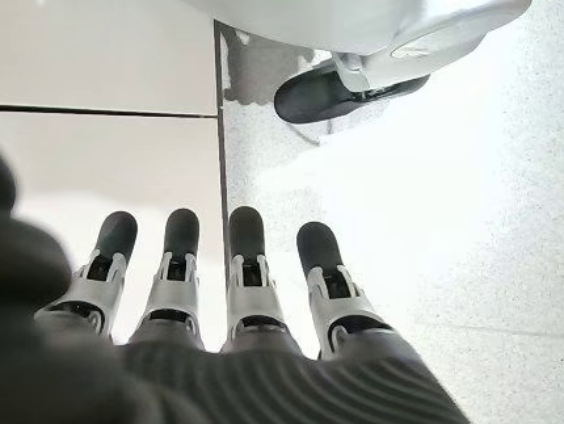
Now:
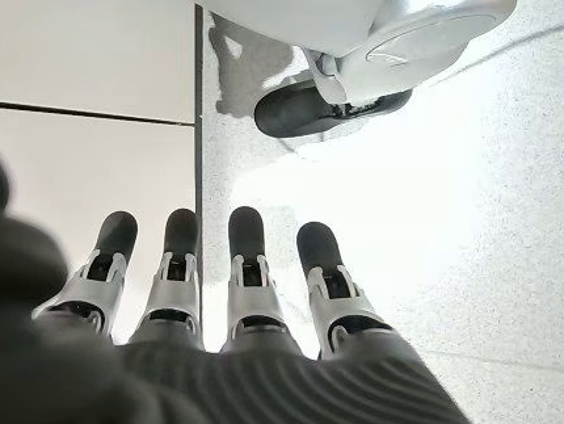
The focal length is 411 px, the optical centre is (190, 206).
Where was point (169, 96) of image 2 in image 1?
[191, 91]
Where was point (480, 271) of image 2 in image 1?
[506, 245]
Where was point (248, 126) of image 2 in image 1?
[268, 114]
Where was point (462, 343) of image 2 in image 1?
[490, 317]
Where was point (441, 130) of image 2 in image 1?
[461, 108]
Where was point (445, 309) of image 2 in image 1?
[472, 284]
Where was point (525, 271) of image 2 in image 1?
[551, 243]
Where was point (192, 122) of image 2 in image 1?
[214, 114]
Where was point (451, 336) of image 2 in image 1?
[479, 311]
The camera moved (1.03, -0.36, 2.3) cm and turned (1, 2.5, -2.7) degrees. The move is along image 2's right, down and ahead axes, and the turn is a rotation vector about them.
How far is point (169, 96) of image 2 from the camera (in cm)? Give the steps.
Same point in image 1: (191, 91)
Lens distortion: small
With the camera's turn undone = (191, 91) rotated by (-1, -2.5, 2.7) degrees = (178, 98)
Disparity in x = 178 − 169 = 9 px, too small to triangulate
Depth by eye ≈ 44.9 cm
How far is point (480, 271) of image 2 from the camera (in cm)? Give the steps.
Same point in image 1: (506, 245)
Lens distortion: too large to triangulate
Depth by eye ≈ 52.6 cm
